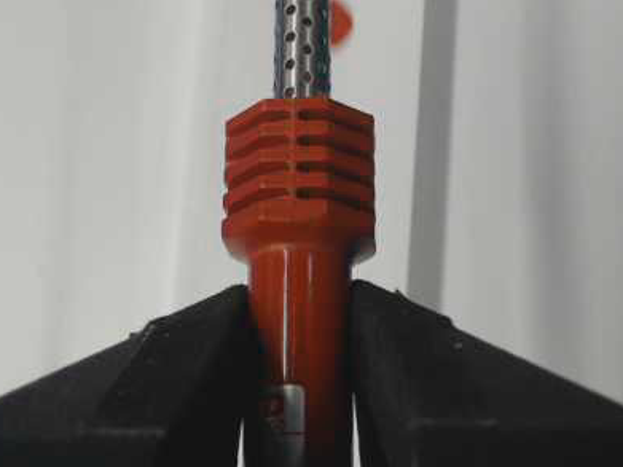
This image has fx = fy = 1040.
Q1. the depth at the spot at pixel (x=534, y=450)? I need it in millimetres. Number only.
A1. 81

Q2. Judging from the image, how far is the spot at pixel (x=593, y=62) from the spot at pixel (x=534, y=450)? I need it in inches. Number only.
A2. 9.9

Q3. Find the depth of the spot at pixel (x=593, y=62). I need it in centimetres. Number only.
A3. 31.4

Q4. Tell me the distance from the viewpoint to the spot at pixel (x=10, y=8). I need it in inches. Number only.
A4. 11.6

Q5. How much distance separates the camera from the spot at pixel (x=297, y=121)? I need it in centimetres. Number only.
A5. 15.4

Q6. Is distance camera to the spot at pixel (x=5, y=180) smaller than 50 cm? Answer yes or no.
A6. yes

